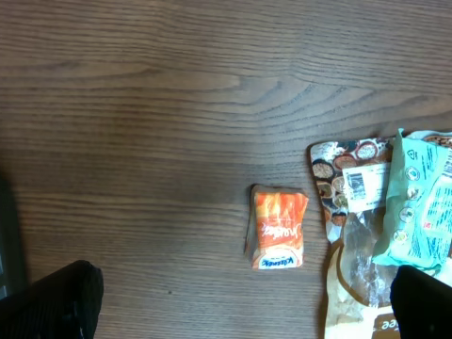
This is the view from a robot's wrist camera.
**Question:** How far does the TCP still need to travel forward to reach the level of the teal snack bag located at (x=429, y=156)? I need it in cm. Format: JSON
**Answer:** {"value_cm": 17.1}

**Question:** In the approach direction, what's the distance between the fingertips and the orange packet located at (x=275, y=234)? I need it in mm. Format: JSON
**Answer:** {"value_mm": 151}

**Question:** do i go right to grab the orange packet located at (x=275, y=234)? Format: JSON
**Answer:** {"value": true}

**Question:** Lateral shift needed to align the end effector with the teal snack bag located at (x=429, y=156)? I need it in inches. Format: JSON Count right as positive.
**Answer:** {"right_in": 6.4}

